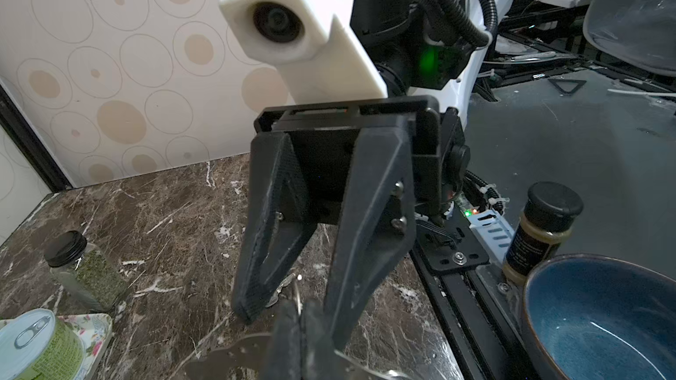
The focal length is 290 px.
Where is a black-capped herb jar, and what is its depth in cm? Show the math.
Pixel: (85, 277)
Opposite edges: (54, 238), (115, 305)
Apparent size = sqrt((115 - 54)**2 + (305 - 238)**2) = 91 px
Physical size ~ 11.4 cm
Depth = focal length * physical size / apparent size = 290 * 11.4 / 91 = 36.3 cm
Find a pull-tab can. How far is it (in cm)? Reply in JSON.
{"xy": [26, 350], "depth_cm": 30.2}
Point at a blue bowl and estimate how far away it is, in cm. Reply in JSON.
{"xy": [632, 340], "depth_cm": 25.8}
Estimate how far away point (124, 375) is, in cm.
32.7
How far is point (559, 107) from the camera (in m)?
0.564
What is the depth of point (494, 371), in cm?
27.2
